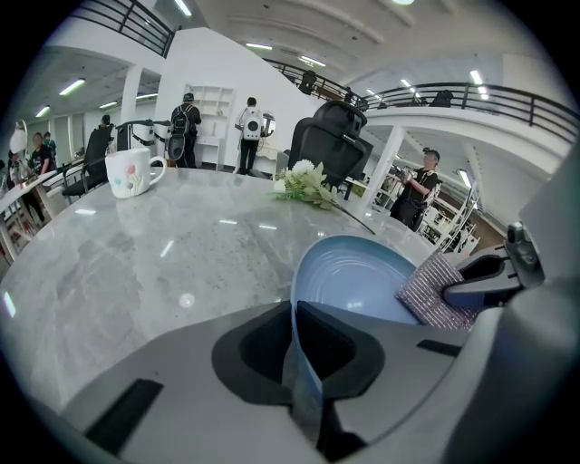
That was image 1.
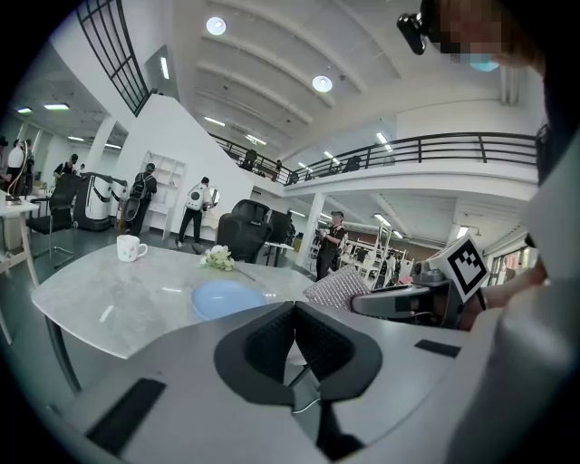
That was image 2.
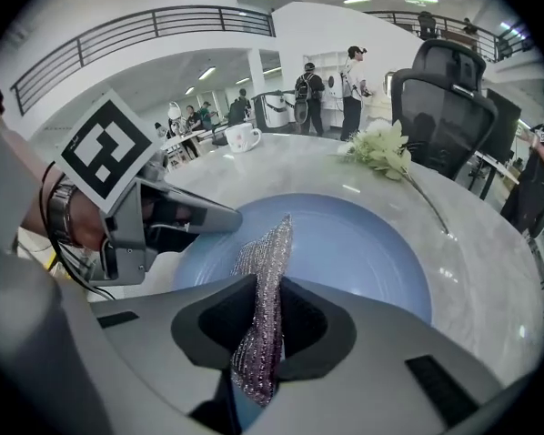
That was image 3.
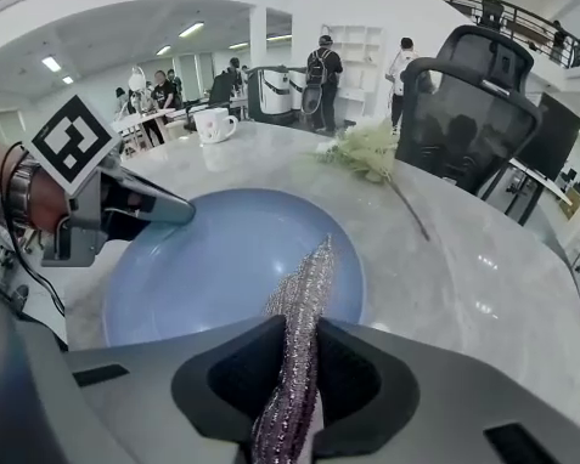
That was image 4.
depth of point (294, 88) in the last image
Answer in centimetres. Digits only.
304.5
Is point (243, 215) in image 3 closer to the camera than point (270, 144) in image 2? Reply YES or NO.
YES
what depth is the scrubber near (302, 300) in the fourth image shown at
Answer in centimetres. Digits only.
10.1
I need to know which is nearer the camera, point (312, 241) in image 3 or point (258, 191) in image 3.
point (312, 241) in image 3
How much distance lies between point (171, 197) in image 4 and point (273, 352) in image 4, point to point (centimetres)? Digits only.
20.3
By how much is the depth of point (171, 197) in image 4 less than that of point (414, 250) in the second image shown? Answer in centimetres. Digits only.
476.1
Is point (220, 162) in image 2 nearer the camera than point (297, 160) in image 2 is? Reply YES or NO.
YES
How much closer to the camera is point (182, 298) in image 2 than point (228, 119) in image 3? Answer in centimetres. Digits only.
166.4
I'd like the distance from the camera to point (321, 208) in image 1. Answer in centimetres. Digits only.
37.2
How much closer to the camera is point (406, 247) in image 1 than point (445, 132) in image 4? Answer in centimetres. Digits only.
11.3
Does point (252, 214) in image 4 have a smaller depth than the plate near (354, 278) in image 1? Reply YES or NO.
NO
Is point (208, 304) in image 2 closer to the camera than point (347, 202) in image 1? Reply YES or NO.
YES
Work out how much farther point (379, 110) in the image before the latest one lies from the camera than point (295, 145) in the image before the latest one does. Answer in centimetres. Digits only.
143.5
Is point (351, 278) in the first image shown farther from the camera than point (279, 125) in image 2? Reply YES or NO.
NO
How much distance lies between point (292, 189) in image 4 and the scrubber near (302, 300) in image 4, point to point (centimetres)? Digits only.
24.1
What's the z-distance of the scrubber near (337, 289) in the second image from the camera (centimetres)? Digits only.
18.5
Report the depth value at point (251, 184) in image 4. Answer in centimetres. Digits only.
33.1
